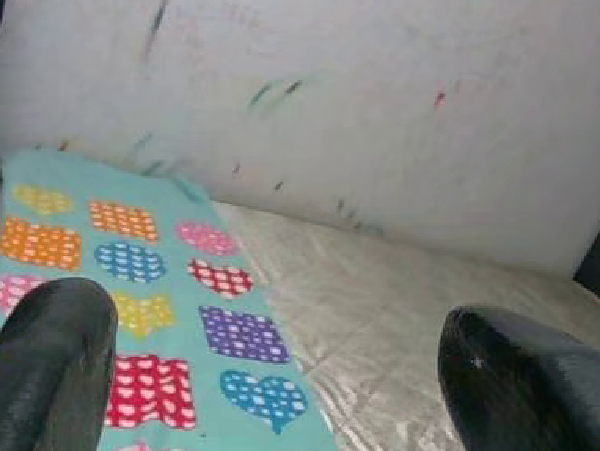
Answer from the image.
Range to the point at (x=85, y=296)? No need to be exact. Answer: 9 cm
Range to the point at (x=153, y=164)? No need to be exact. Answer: 146 cm
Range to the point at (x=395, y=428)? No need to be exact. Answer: 89 cm
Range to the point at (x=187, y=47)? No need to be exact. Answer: 139 cm
